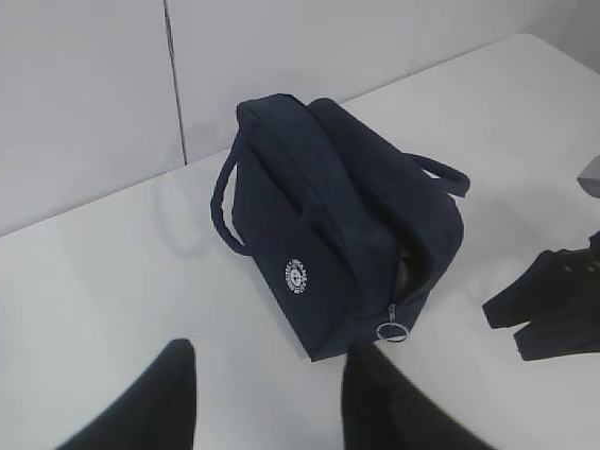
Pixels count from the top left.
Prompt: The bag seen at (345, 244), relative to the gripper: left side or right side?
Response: Right

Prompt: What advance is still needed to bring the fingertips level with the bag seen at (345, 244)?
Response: About 282mm

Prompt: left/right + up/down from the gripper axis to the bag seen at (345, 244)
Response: Right 62mm, down 77mm

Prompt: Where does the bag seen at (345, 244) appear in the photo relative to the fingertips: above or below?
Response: Above

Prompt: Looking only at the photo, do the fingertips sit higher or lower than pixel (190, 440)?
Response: Higher

